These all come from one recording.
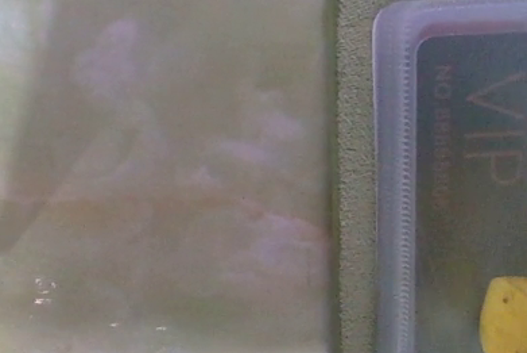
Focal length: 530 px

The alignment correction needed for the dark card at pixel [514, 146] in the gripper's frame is 5cm right and 2cm up.
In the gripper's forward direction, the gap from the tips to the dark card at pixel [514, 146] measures 1cm.
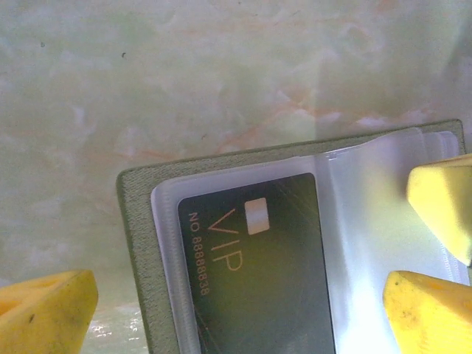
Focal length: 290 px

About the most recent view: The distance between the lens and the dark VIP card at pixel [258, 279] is 11cm.
